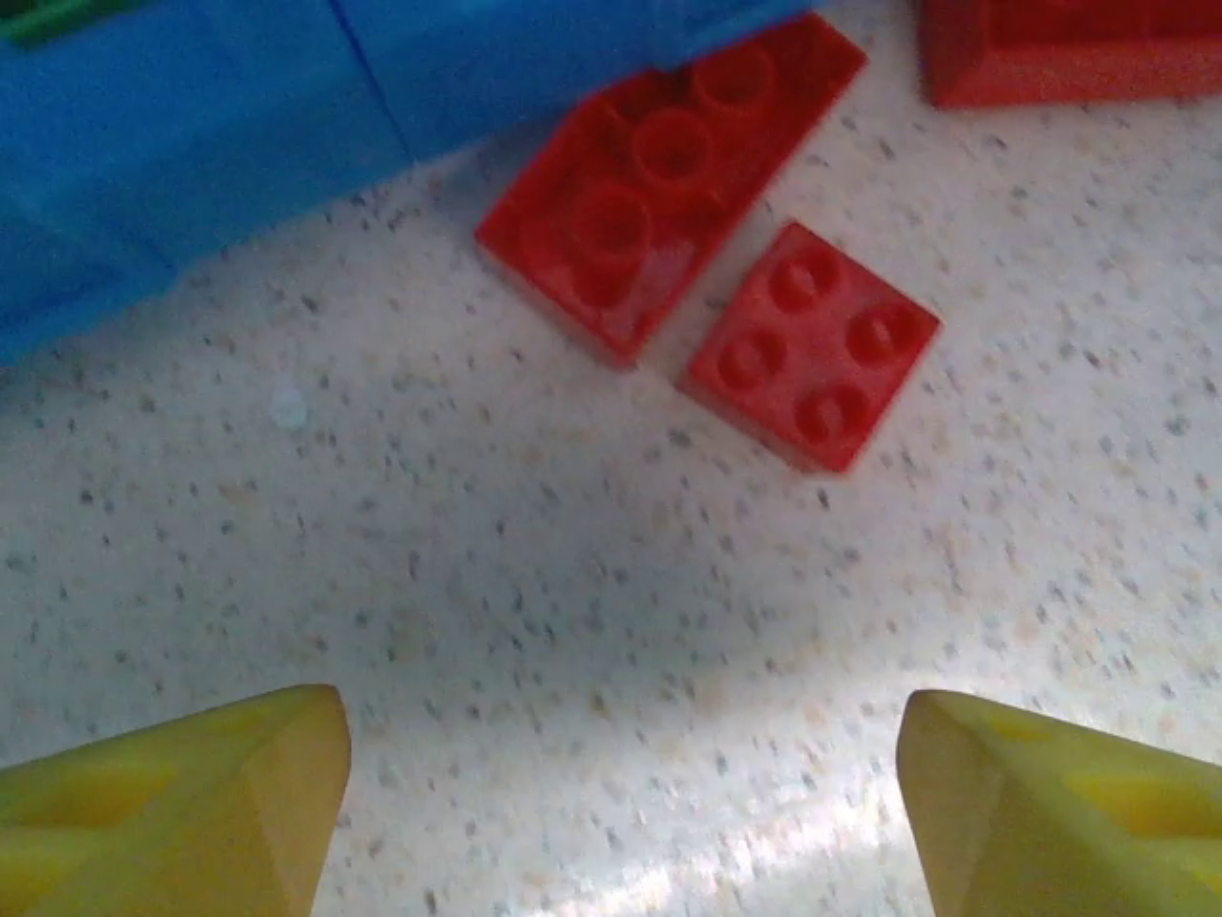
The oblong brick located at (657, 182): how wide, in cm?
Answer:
3.1 cm
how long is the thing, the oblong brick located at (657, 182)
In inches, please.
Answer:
2.2 in
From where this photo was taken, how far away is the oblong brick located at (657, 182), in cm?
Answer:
11.8 cm
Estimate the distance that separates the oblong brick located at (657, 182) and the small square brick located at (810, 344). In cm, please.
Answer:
3.6 cm
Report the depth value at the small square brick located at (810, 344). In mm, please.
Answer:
121 mm
